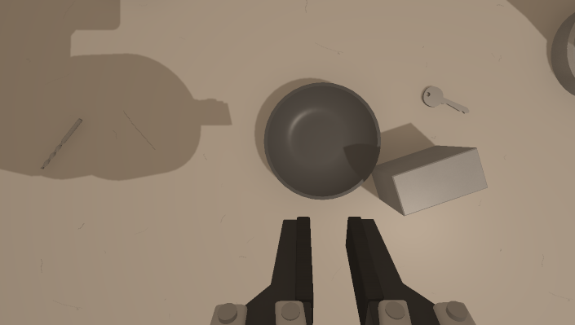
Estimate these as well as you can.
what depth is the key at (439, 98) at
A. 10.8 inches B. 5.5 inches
A.
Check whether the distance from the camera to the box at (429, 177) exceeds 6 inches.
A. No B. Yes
B.
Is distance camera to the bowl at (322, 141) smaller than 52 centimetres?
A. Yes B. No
A.
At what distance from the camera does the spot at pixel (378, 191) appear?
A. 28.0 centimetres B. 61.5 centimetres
A.
